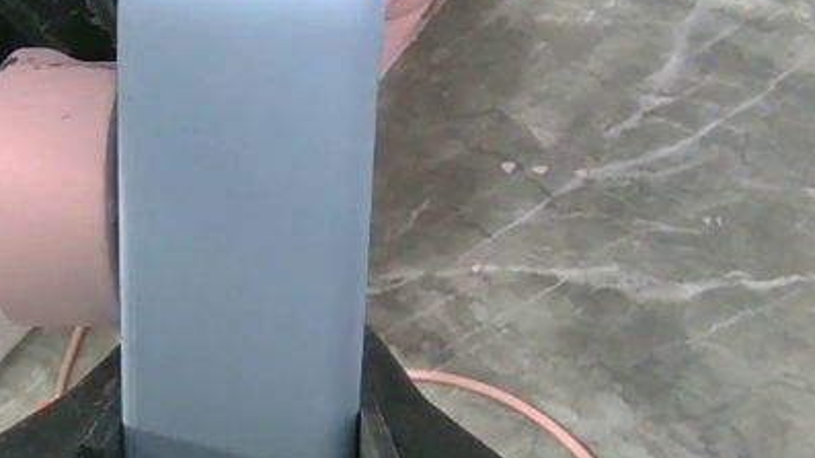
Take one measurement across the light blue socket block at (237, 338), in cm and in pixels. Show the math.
Actual span ≈ 2.6 cm
Edge pixels: (122, 335), (362, 342)
Apparent span = √((362 − 122)² + (342 − 335)²) = 240 px
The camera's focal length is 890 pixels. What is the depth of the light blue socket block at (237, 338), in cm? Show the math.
Distance = focal length × actual span / apparent span = 890 × 2.6 / 240 = 9.6 cm
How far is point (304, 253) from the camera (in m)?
0.095
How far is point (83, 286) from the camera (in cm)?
10.5
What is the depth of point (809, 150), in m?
0.240
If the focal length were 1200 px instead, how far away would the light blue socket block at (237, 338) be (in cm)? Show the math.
Distance = focal length × actual span / apparent span = 1200 × 2.6 / 240 = 13.0 cm
